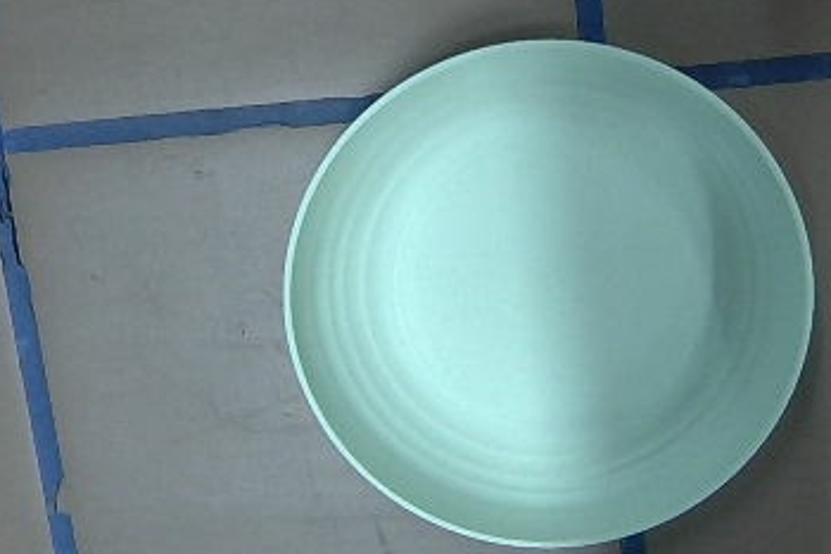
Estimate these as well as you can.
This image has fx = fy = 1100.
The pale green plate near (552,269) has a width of 20cm.
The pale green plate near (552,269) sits 44cm from the camera.
